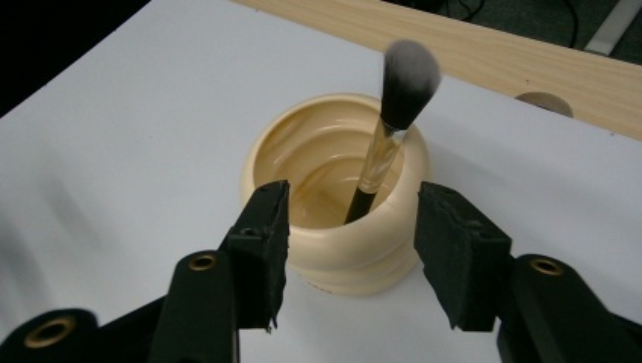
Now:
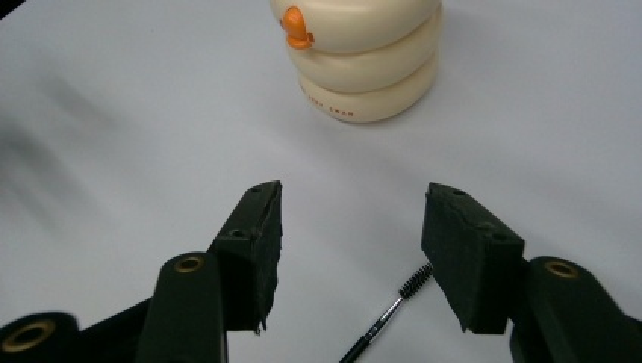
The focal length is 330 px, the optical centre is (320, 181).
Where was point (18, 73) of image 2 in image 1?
[23, 166]
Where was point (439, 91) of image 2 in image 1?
hidden
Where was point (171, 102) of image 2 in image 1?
[159, 225]
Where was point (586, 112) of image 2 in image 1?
hidden
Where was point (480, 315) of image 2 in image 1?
on the gripper
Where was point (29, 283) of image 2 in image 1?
out of view
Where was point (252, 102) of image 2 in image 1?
hidden
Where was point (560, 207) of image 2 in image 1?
out of view
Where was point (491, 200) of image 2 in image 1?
out of view
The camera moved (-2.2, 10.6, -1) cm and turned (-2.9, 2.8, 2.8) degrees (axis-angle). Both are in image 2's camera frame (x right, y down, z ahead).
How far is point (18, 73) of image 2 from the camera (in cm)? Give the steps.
Same point in image 1: (23, 166)
Lens distortion: small
Without the rotation = (23, 166) rotated by (2.9, -2.8, -2.8) degrees = (-9, 164)
Shift in y = 164 - 73 = 91 px
Pixels from centre = 164 - 181 = -17 px
Depth = (focal length · move down - pixels from centre · move ahead) / shift = (330 · 10.6 - (-17) · (-1)) / 91 = (3498 - 17) / 91 = 3481 / 91 = 38.3 cm
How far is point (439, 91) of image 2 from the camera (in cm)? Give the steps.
Same point in image 1: hidden, so can't triangulate
Depth by eye ≈ 24.0 cm
